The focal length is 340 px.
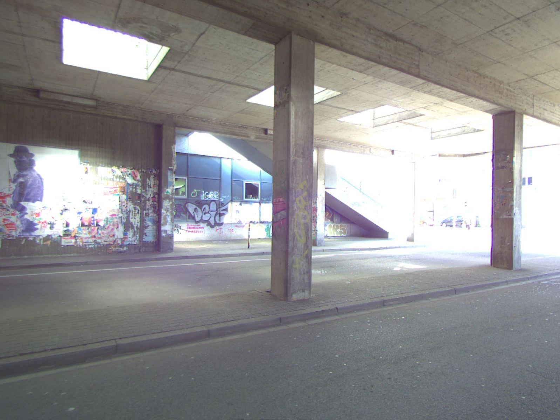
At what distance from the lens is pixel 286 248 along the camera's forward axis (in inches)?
210

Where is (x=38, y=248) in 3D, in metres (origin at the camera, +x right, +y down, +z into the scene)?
(-7.45, 1.15, 10.45)

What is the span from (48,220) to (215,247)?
18.4ft

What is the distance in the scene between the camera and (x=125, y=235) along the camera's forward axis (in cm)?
1181

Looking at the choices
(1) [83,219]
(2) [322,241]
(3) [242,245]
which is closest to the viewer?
(1) [83,219]

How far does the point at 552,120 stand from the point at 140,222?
1356cm

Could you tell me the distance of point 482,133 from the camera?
15.0 meters

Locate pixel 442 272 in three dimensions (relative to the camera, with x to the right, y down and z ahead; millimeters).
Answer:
(3783, 1400, 8108)

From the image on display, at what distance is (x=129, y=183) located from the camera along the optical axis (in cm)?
1186

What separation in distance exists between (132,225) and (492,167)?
446 inches

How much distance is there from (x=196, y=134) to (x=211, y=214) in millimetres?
3842

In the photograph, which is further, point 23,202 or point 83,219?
point 83,219

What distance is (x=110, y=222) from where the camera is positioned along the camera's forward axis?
11.6m

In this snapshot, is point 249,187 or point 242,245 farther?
point 249,187

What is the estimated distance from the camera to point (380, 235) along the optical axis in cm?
2152

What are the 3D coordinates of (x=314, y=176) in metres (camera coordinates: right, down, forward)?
(1.59, -1.48, 16.14)

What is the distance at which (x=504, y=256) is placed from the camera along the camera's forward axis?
30.4 ft

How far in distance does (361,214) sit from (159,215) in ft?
39.8

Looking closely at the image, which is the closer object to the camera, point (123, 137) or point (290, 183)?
point (290, 183)

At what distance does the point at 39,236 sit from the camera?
411 inches

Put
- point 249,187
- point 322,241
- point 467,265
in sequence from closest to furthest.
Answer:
point 467,265
point 322,241
point 249,187

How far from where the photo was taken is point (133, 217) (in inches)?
470

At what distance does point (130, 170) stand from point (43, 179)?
2.53m
